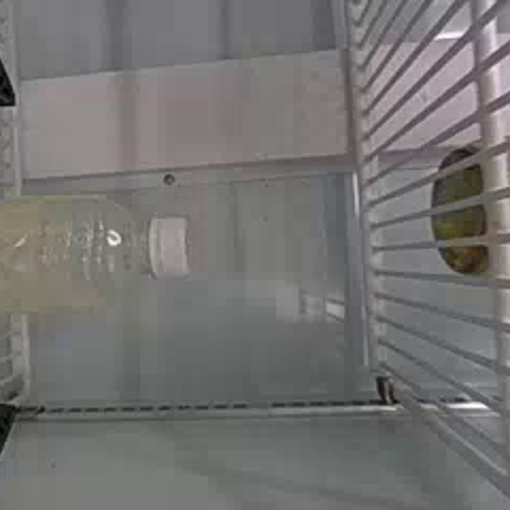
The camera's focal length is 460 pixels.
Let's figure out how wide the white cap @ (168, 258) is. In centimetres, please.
1.7cm
